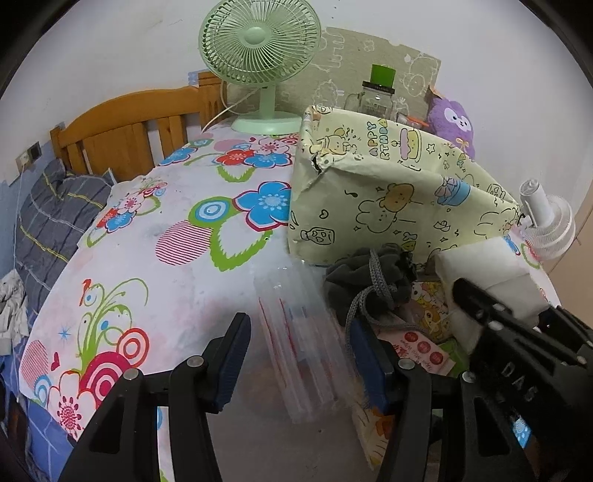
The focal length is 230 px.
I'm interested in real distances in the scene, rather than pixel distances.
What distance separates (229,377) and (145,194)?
0.266m

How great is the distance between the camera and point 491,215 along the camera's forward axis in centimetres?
12.7

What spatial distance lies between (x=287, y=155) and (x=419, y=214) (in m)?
0.258

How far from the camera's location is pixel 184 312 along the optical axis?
0.479 ft

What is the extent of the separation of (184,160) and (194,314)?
280 mm

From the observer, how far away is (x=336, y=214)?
137 mm

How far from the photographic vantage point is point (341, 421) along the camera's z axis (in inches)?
4.24

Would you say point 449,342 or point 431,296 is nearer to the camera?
point 449,342

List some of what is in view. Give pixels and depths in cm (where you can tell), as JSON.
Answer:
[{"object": "box", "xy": [389, 195], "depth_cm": 12.6}, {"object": "clear packet", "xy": [300, 333]}]

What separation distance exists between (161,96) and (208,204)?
547 mm

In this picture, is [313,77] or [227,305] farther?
[313,77]

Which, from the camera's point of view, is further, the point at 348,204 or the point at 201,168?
the point at 201,168

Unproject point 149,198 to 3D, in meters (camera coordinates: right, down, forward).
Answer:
(-0.187, -0.075, 0.234)

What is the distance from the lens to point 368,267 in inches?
5.12

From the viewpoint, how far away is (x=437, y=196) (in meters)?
0.122

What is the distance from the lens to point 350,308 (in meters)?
0.125

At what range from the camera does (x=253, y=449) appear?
9.2 cm

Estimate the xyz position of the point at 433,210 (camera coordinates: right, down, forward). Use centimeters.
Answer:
(9.1, -3.3, 13.3)
